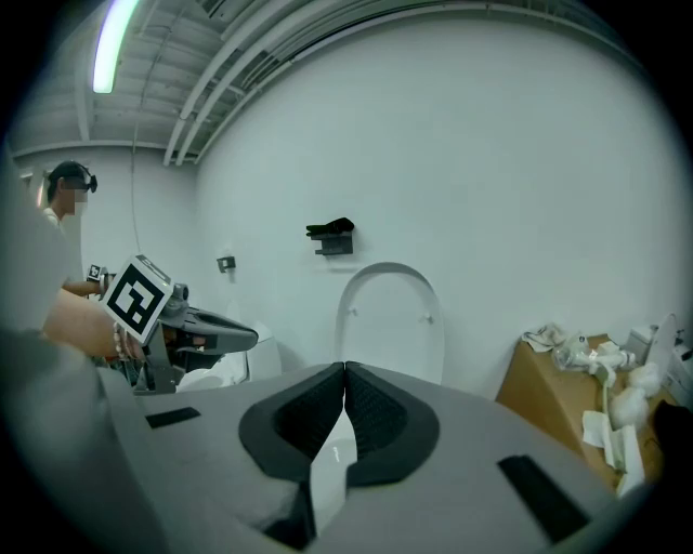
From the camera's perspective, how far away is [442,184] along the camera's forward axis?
20.32 inches

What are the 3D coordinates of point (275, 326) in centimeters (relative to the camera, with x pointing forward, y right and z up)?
(111.1, -52.7, -33.8)

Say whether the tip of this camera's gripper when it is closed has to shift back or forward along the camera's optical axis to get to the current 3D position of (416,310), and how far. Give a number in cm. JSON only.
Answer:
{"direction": "forward", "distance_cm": 37.4}

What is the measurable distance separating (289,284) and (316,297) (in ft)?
0.708

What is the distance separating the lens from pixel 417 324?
47.6 centimetres

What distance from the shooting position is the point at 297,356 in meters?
1.057

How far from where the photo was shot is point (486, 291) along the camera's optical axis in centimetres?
50.8

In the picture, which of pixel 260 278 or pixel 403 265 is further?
pixel 260 278

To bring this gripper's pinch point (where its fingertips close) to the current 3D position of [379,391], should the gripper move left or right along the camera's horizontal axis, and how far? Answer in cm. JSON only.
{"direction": "right", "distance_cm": 2.2}

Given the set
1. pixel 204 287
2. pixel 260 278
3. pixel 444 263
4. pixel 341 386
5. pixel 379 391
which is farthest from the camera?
pixel 204 287

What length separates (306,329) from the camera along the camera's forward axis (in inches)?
37.80

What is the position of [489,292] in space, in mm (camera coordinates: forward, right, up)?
(503, 539, -48)

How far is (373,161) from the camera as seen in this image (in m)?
0.617

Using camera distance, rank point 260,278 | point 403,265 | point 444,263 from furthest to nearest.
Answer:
point 260,278
point 444,263
point 403,265

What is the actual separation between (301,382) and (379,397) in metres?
0.041

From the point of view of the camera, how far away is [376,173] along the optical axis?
62.1 cm

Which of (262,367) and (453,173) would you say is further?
(262,367)

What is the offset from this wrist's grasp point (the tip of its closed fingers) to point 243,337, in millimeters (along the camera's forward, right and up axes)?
(114, -155, -36)

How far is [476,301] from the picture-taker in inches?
20.90

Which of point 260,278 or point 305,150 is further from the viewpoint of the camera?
point 260,278

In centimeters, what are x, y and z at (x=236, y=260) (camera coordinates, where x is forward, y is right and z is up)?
(124.6, -96.0, 17.1)

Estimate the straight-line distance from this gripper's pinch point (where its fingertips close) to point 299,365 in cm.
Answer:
116.4

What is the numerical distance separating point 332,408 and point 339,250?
2.142 feet

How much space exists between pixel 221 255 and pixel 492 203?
2.018 m

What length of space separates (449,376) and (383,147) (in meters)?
1.060

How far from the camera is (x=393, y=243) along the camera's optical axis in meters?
0.648

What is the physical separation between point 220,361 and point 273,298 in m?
0.551
